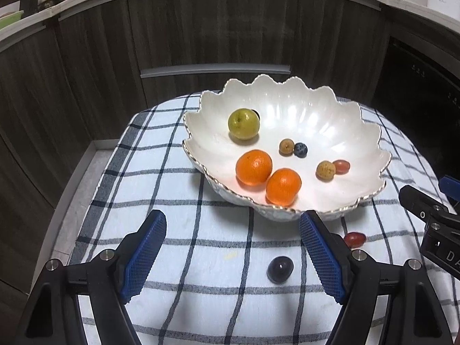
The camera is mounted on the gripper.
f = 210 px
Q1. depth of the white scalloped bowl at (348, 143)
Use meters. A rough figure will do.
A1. It's about 0.30m away.

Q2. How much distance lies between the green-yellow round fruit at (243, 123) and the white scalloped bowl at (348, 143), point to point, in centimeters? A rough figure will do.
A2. Roughly 17cm in a straight line.

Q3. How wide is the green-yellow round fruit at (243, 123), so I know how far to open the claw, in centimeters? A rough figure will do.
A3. About 5cm, judging by the image.

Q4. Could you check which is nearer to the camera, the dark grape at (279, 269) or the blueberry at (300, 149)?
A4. That's the dark grape.

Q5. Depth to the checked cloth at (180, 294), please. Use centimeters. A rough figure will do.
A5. 17cm from the camera.

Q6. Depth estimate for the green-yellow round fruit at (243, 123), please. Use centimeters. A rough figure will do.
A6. The green-yellow round fruit at (243, 123) sits about 30cm away.

